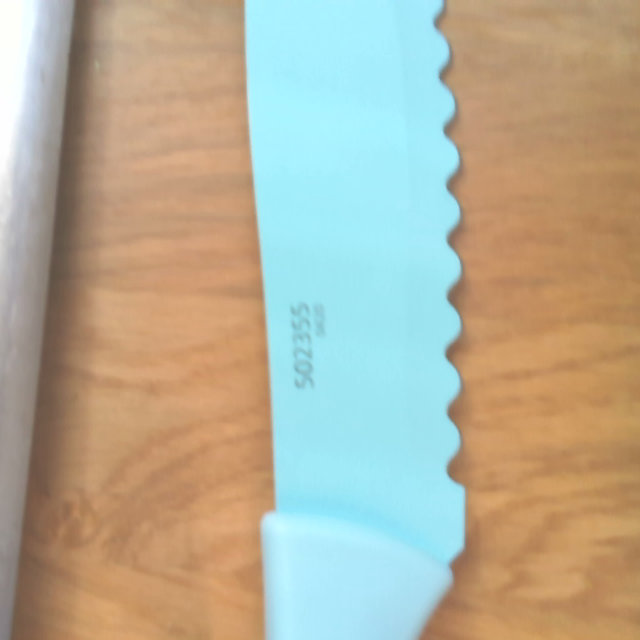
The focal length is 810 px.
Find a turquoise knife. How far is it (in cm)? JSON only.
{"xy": [351, 106], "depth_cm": 14.8}
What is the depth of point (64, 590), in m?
0.144
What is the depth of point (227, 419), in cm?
14.6
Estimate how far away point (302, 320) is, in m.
0.145
